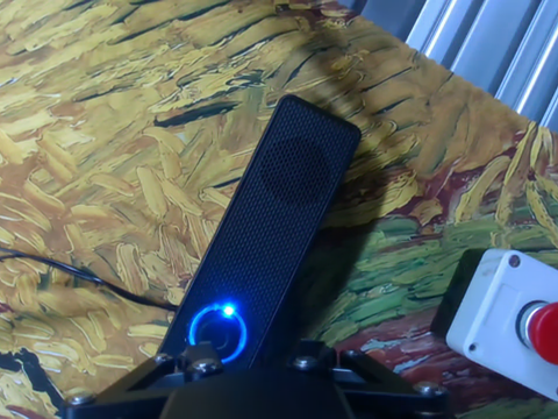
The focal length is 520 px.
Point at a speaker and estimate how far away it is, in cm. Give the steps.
Pixel: (229, 310)
Edge pixels: (222, 221), (302, 260)
Size in the image = sqrt((302 - 222)^2 + (260 - 221)^2) = 89 px
True size ≈ 5.7 cm
Distance = focal length * true size / size in the image = 520 * 5.7 / 89 = 33.3 cm
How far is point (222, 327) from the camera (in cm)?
32.3
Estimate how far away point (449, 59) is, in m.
0.39
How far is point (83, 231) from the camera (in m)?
0.38
